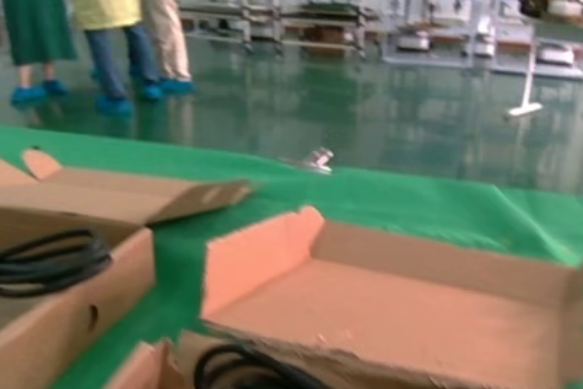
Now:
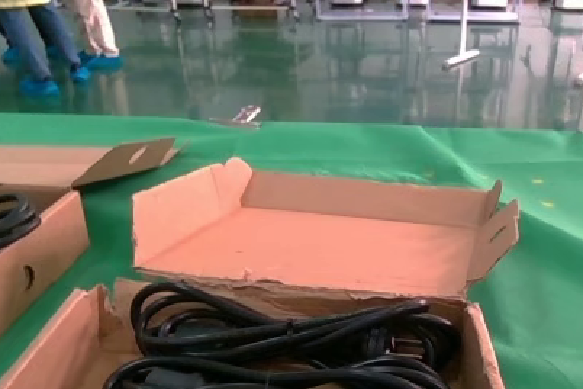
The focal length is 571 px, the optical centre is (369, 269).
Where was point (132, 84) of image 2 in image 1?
[199, 109]
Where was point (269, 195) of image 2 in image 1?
[340, 248]
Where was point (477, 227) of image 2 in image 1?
[563, 308]
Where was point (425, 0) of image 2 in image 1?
[491, 50]
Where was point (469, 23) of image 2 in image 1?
[533, 77]
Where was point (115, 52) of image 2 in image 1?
[187, 77]
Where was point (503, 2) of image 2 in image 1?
[570, 58]
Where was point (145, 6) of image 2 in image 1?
[219, 36]
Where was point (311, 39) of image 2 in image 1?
[374, 80]
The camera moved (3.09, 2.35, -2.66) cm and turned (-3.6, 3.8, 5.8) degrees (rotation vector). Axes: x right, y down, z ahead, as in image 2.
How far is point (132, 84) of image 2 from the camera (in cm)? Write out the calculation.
In image 1: (199, 109)
Lens distortion: small
Corrected for the turn = (199, 109) rotated by (3.6, -3.8, -5.8) degrees = (135, 86)
Shift in x = 135 − 132 = 3 px, too small to triangulate
Estimated depth ≈ 357.2 cm
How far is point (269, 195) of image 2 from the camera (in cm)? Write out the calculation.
In image 1: (340, 248)
Lens distortion: small
Corrected for the turn = (340, 248) rotated by (3.6, -3.8, -5.8) degrees = (298, 217)
Shift in x = 298 − 269 = 29 px
Pixels from centre = 298 − 369 = -71 px
Depth = (focal length × move right − pixels from centre × move ahead) ÷ shift = (571 × 3.09 − (-71) × (-2.66)) ÷ 29 = (1764.39 − 188.86) ÷ 29 = 1575.53 ÷ 29 = 54.3 cm
